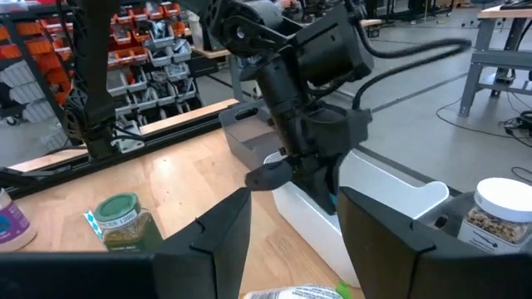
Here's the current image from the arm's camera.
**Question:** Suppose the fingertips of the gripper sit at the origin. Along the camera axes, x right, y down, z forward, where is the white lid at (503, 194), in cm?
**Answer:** (18.9, 1.8, 11.7)

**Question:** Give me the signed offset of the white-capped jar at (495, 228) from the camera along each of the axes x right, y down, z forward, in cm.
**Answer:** (19.4, 6.6, 22.6)

